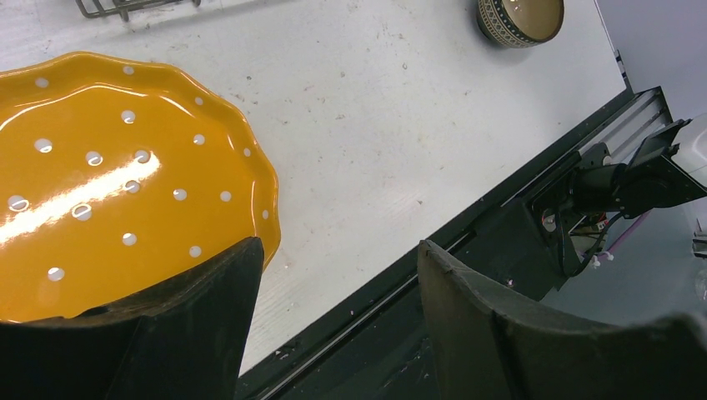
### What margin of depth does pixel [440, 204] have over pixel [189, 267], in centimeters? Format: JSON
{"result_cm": 15.8}

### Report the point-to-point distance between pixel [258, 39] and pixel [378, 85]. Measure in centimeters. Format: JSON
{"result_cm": 12.7}

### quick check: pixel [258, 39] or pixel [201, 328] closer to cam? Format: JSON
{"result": "pixel [201, 328]"}

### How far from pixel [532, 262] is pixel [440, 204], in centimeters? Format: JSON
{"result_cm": 16.1}

